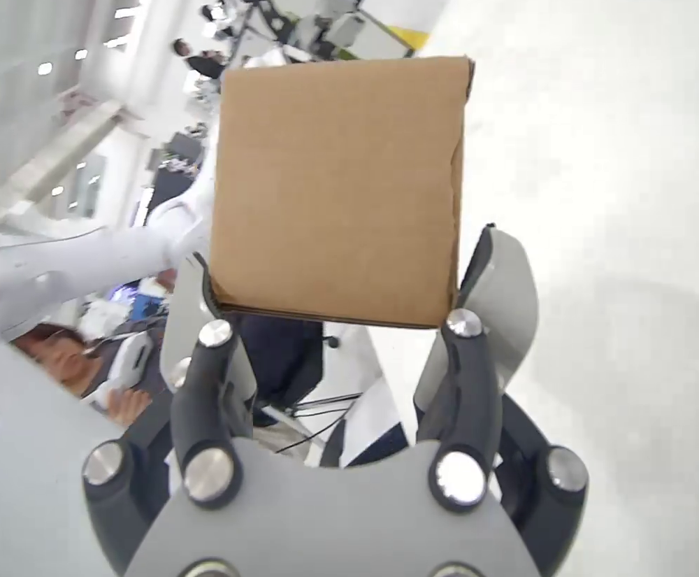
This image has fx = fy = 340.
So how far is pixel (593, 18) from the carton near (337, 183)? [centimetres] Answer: Approx. 39.3 cm.
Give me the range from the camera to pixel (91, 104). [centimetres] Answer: Approx. 559.3 cm.
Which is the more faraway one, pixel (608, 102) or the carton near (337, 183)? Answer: Pixel (608, 102).
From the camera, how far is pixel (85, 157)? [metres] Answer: Approx. 5.321 m.
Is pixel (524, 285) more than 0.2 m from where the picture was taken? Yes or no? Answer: No.
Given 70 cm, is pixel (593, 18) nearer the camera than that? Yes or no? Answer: Yes.
